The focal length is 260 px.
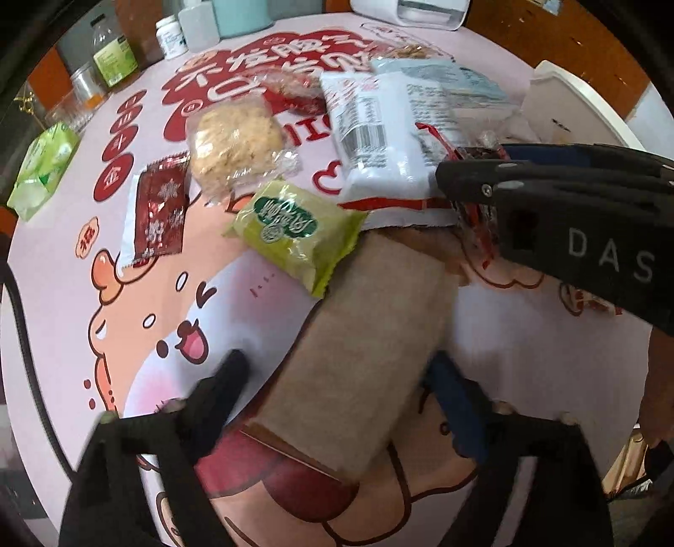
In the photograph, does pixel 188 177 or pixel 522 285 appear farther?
pixel 188 177

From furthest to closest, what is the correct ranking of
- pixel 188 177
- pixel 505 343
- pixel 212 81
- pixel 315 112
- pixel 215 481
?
pixel 212 81 → pixel 315 112 → pixel 188 177 → pixel 505 343 → pixel 215 481

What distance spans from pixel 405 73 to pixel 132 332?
0.989ft

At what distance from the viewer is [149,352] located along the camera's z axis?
11.8 cm

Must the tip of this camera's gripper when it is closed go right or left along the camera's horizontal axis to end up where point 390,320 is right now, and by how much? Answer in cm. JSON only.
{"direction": "right", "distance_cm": 2.5}

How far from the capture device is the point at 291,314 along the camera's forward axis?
5.01 inches

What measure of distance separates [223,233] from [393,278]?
3.83 inches

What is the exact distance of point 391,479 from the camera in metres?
0.101

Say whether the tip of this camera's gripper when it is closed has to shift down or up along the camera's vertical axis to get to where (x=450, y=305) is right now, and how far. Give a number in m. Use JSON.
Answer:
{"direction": "up", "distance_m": 0.025}

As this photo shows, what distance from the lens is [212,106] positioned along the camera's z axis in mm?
144

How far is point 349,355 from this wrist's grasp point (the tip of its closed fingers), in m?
0.024

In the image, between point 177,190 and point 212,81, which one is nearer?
point 177,190

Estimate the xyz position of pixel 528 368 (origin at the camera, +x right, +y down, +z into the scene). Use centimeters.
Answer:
(11.6, 5.0, 11.8)

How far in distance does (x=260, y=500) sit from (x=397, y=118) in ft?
0.710

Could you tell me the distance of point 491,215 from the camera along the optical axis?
99 millimetres

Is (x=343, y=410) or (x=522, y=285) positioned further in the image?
(x=522, y=285)

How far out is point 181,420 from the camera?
0.066 m

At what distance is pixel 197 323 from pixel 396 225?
0.388 ft

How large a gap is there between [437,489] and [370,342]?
0.305 ft

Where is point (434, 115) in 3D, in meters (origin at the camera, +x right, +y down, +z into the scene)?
(0.058, -0.099, 0.119)

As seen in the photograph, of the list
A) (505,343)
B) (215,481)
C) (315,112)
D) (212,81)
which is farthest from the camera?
(212,81)

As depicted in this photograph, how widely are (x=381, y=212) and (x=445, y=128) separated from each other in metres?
0.066

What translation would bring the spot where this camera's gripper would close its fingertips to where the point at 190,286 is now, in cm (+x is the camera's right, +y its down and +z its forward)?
(-8.1, -3.4, 0.0)

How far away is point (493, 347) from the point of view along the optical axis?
0.122 metres

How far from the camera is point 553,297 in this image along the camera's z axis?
13.2cm

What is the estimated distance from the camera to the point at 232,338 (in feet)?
0.402

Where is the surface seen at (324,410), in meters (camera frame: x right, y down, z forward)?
(-0.004, 0.052, 0.100)
